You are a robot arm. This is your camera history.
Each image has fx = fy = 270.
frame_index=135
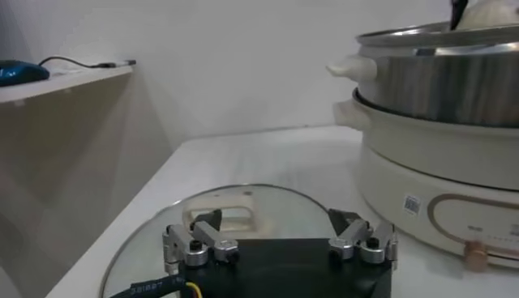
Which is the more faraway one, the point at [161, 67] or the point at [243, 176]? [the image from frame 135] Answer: The point at [161, 67].
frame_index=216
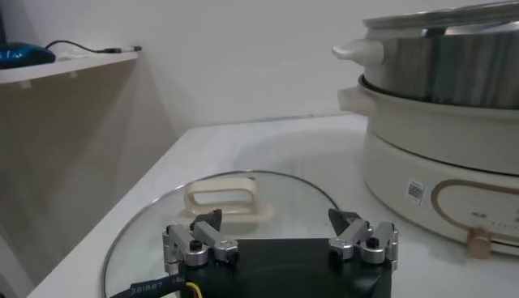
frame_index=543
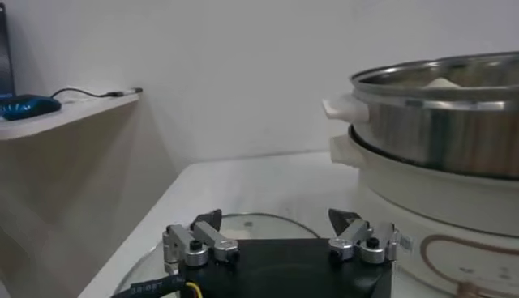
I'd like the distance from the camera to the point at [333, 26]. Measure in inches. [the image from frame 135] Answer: Approx. 23.6 in.
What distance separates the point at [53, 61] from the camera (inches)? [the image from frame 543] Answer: Approx. 26.8 in.
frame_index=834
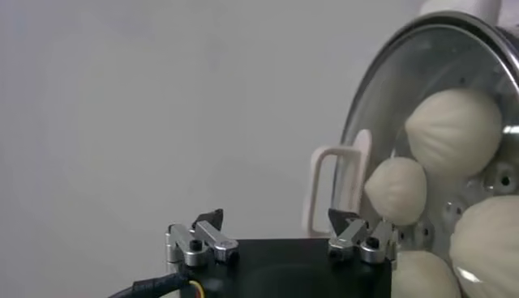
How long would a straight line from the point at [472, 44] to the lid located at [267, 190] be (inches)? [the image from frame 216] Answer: Approx. 11.2 in.
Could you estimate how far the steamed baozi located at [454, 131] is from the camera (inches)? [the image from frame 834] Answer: Approx. 8.1 in.
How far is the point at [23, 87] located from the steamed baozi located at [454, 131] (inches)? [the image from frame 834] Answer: Approx. 31.2 in.
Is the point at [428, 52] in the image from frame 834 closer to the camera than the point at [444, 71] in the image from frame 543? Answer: Yes.
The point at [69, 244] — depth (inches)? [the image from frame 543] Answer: Approx. 34.5 in.
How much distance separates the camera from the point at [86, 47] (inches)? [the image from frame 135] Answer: Approx. 25.7 in.
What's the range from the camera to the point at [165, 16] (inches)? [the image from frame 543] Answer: Approx. 24.6 in.
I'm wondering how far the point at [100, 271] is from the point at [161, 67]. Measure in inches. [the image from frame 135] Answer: Approx. 19.5 in.
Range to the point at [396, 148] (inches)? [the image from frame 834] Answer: Approx. 12.9 in.
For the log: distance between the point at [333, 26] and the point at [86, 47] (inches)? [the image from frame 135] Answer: Approx. 23.6 in.
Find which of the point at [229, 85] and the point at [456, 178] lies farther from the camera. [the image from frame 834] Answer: The point at [229, 85].
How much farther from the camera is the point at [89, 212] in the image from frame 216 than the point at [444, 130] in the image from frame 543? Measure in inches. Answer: 26.0 in.
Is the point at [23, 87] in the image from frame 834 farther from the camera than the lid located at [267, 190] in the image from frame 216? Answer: Yes.
